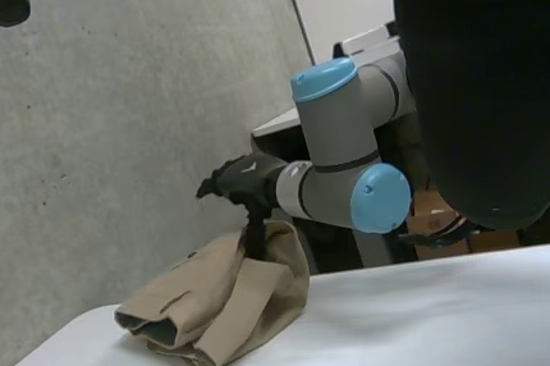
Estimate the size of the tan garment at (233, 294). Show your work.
Actual size ~ 22.8 cm
Edges: (152, 349), (301, 249)
Size in pixels = sqrt((301 - 152)**2 + (349 - 249)**2) = 179 px
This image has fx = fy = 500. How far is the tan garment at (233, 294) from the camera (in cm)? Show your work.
Distance from the camera = focal length * actual size / size in pixels = 500 * 22.8 / 179 = 63.7 cm
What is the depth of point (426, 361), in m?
0.443
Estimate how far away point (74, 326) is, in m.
0.846
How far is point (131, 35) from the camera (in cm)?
128.3
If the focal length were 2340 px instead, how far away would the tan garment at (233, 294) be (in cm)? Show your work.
Distance from the camera = focal length * actual size / size in pixels = 2340 * 22.8 / 179 = 298.1 cm
